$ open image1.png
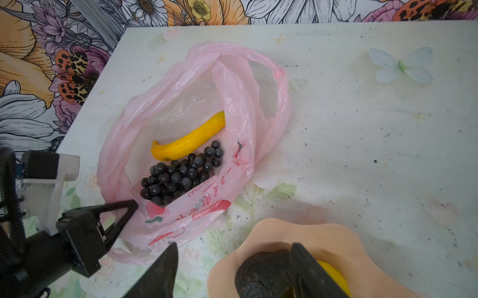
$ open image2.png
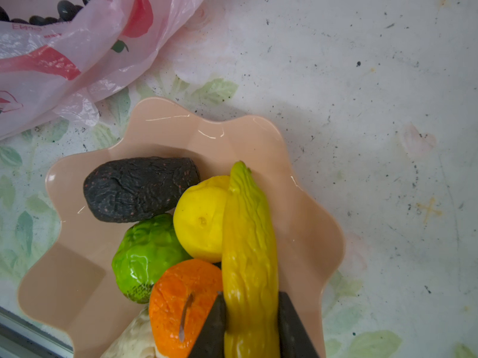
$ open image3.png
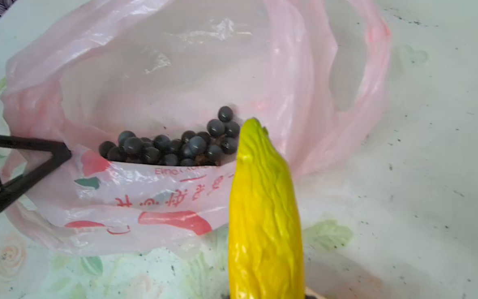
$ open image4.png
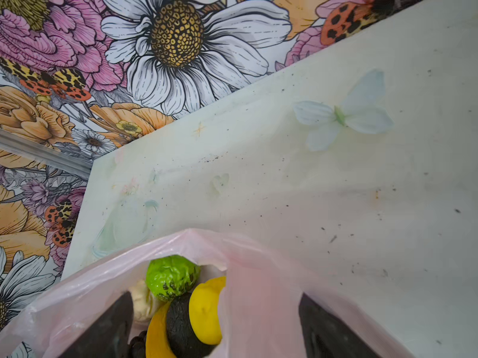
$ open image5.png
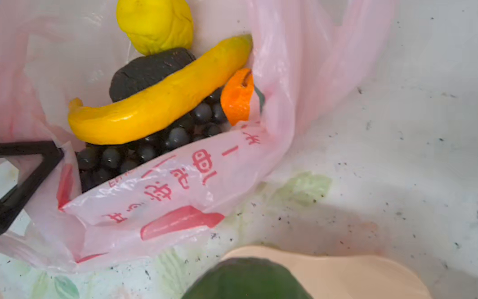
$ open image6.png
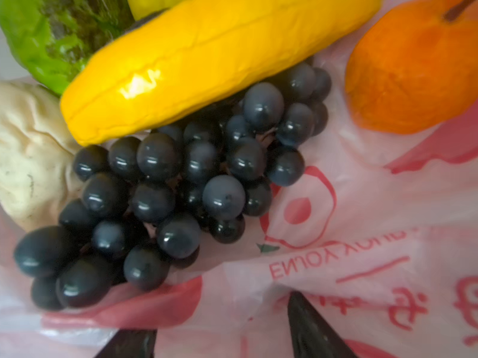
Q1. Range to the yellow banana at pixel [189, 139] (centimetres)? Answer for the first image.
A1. 32.7 centimeters

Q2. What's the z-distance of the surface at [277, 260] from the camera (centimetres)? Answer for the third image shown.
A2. 8.4 centimeters

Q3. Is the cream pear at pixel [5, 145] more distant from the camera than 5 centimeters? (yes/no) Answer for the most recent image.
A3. yes

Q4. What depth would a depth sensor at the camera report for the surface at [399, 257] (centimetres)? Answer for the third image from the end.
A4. 20.1 centimeters

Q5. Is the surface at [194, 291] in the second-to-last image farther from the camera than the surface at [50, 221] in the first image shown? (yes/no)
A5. no

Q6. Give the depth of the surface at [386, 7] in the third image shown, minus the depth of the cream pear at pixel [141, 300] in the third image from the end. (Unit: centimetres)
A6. 7.6 centimeters

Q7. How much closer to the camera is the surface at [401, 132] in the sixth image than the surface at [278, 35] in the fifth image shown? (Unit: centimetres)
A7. 5.8 centimeters

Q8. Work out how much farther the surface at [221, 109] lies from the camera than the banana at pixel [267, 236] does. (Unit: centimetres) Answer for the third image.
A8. 23.7 centimeters

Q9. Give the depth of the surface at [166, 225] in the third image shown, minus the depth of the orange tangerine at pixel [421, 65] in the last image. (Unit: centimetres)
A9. 14.6 centimeters

